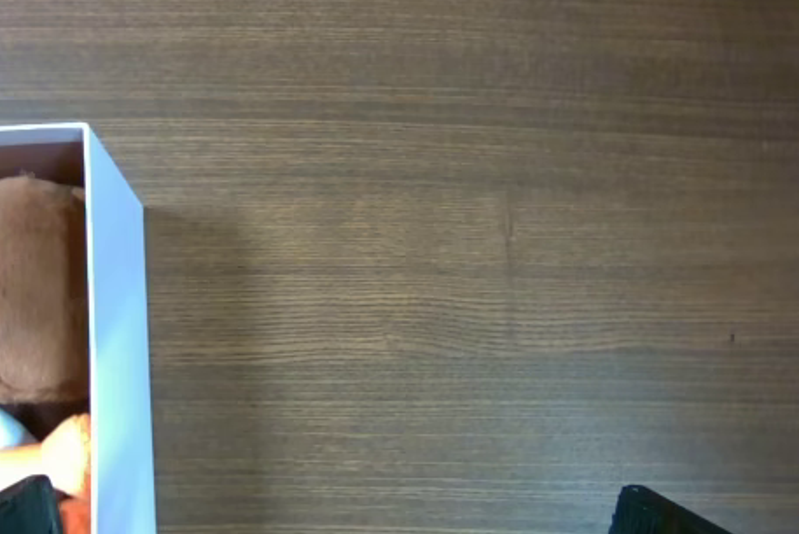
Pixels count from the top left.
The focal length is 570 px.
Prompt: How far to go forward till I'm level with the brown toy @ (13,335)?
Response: 0.132 metres

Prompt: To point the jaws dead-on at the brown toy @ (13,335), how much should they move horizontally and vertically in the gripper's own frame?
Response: left 0.137 metres, down 0.039 metres

